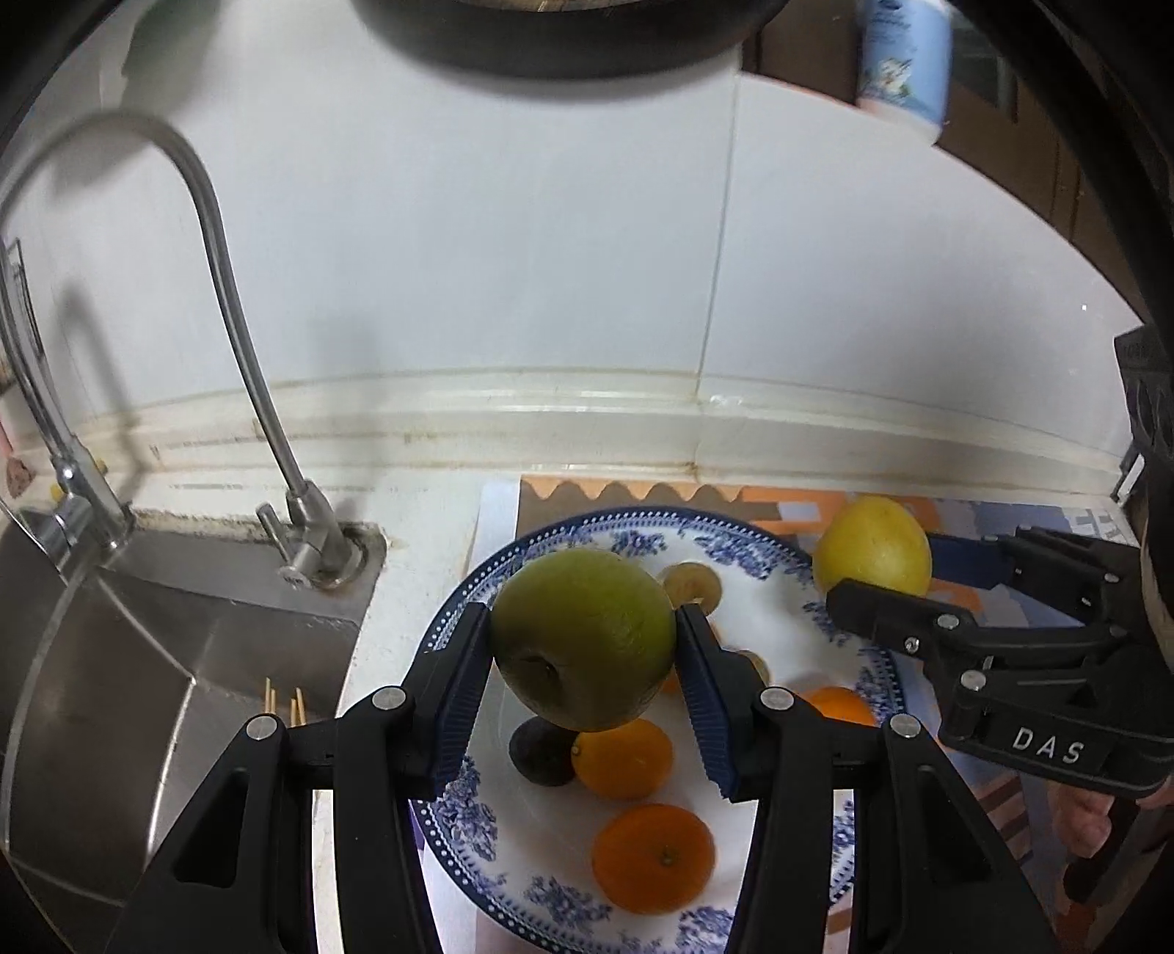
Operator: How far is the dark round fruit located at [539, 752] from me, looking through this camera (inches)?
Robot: roughly 5.5in
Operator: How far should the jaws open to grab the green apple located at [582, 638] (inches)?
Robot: roughly 1.7in
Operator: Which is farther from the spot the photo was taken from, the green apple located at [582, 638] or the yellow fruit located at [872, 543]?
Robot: the yellow fruit
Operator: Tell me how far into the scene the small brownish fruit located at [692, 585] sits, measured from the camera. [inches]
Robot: roughly 7.5in
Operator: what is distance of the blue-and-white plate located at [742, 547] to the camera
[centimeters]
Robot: roughly 22.6cm
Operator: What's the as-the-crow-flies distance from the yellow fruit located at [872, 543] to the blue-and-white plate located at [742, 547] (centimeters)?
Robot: roughly 9.6cm
